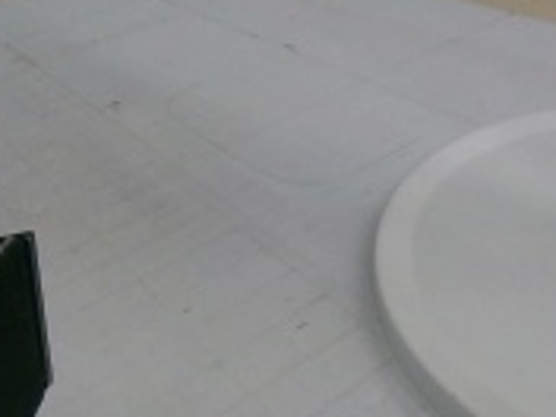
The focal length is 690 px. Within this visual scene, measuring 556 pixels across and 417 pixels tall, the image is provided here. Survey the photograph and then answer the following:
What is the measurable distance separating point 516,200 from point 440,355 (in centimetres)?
8.9

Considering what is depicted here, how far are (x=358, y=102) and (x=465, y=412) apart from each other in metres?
0.22

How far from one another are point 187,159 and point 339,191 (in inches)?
3.31

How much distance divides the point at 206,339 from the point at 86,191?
127 millimetres

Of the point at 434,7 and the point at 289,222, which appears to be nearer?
the point at 289,222

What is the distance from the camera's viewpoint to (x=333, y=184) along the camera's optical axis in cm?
31.0

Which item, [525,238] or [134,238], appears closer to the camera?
[525,238]

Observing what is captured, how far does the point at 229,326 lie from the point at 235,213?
70 millimetres

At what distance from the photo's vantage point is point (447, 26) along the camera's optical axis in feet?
1.46

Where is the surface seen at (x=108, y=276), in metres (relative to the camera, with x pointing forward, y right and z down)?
(0.276, -0.068, 0.028)

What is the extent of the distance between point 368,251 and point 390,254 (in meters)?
0.02

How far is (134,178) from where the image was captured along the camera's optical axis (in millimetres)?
336

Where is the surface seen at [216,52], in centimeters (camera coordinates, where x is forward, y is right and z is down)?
(45.8, -4.1, -10.3)

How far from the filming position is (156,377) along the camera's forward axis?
0.746 ft

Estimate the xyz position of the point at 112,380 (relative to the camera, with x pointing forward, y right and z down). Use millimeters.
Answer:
(228, -56, 58)

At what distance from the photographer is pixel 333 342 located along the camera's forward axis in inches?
9.08

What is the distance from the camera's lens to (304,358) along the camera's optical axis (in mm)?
226

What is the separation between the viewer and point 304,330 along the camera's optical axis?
0.777ft

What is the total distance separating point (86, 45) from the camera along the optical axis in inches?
19.68

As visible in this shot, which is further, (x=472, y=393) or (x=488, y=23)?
(x=488, y=23)

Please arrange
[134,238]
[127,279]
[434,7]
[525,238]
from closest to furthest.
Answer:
[525,238] < [127,279] < [134,238] < [434,7]

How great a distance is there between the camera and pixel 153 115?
0.39 metres

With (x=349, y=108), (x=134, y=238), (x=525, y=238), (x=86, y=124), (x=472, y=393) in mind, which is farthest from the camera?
(x=86, y=124)
